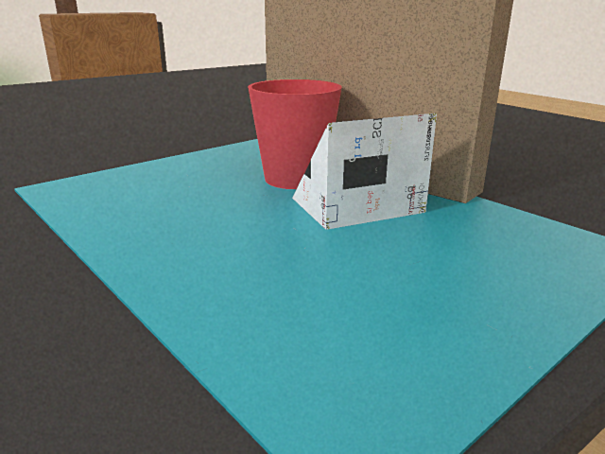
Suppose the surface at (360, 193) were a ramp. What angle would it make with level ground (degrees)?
90
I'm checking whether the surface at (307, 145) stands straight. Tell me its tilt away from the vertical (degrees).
8
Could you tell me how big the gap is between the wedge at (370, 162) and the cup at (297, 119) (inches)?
0.7
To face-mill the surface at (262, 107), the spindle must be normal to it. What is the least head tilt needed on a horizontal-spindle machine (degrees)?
8
